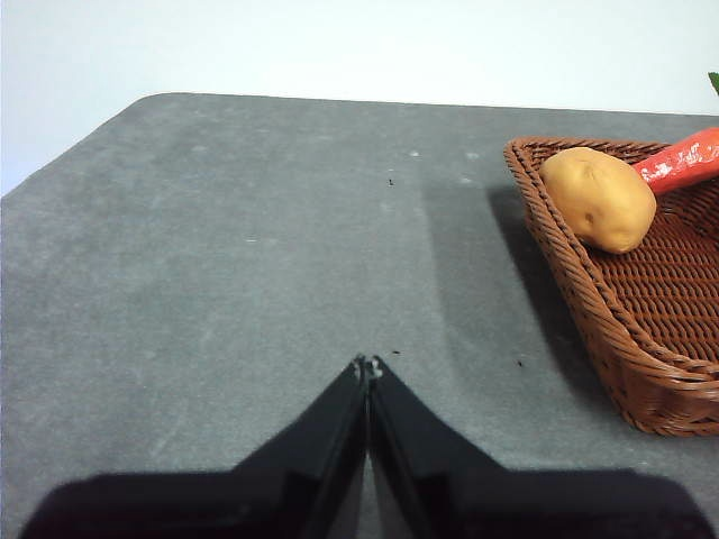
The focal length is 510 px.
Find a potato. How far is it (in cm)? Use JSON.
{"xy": [604, 201], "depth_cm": 34.8}
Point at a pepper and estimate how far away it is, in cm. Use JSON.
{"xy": [685, 163], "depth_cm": 40.0}
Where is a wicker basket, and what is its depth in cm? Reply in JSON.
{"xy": [643, 303], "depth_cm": 33.3}
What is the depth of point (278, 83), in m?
0.710
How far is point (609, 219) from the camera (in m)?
0.350
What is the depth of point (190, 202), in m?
0.444
